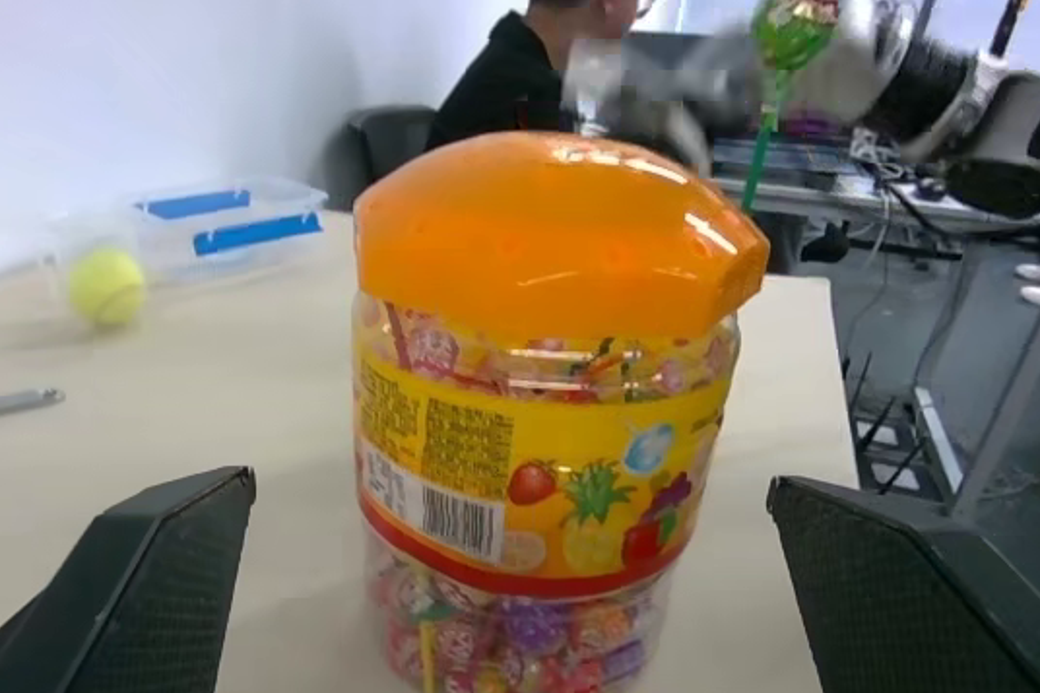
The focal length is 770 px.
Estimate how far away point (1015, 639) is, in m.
0.061
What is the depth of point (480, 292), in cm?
20.2
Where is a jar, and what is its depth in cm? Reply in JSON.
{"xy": [553, 282], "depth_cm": 19.4}
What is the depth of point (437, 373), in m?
0.214
